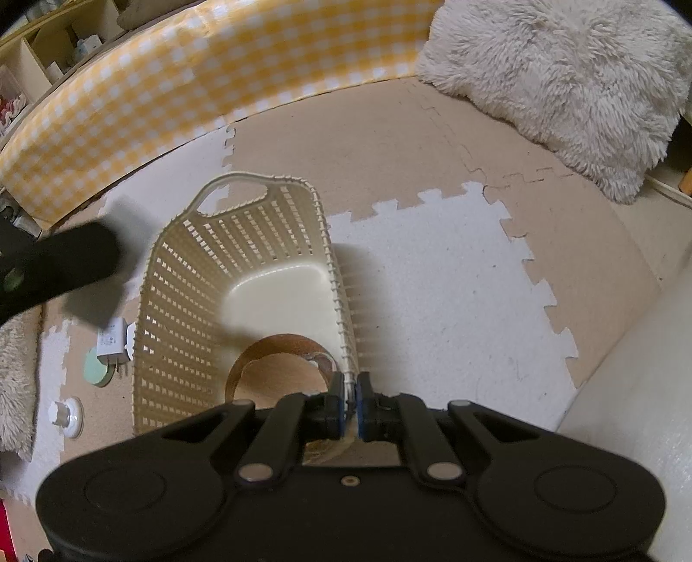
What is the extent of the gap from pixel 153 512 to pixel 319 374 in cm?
16.1

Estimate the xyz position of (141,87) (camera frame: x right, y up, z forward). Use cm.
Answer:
(-31.2, 31.3, 31.8)

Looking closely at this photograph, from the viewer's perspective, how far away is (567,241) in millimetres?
255

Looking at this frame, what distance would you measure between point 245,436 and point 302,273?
0.220m

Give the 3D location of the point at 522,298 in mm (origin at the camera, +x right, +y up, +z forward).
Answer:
(139, 2, 240)

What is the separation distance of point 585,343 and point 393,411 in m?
0.213

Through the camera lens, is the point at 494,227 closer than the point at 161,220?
Yes

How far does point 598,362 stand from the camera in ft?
0.666

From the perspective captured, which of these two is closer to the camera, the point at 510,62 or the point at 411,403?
the point at 411,403

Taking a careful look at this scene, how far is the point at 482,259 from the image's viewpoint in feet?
0.862

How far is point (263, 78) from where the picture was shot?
38.8cm

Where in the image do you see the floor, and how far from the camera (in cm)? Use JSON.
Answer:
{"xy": [433, 143], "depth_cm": 33.9}

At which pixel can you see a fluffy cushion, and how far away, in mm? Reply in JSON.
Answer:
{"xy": [558, 74], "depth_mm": 214}

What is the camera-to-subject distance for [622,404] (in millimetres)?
133

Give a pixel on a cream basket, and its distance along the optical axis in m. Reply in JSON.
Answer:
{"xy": [173, 329], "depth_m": 0.215}

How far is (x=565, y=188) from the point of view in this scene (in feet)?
0.923

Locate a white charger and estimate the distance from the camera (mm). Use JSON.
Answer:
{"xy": [111, 340], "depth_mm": 268}

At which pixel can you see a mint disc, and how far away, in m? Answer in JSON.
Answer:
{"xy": [96, 366], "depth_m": 0.273}

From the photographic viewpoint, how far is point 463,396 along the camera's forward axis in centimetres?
21.7

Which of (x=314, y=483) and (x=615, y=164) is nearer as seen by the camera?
(x=314, y=483)

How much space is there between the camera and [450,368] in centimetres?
22.8

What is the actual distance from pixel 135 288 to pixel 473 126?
46.4 cm
